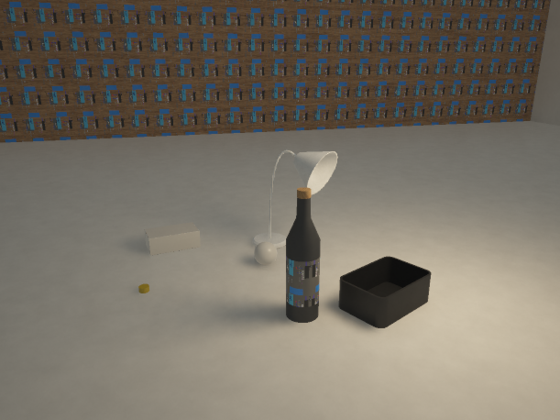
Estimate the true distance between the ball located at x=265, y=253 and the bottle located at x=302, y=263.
12.1 inches
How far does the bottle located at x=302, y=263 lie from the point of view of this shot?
37.7 inches
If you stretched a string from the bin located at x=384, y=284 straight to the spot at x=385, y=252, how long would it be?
8.6 inches
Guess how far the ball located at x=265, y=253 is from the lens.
49.3 inches
